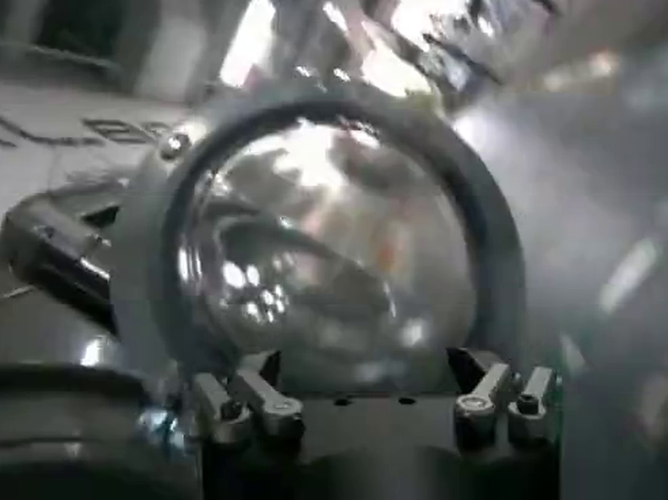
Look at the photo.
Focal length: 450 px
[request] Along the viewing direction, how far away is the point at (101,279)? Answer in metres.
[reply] Its depth is about 0.711 metres.
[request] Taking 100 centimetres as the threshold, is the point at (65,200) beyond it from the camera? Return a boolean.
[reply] false
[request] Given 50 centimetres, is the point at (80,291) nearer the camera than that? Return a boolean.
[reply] false
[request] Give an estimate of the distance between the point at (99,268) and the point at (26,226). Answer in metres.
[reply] About 0.133 metres apart.
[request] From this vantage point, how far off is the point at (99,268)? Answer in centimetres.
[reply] Close to 71.5 centimetres.
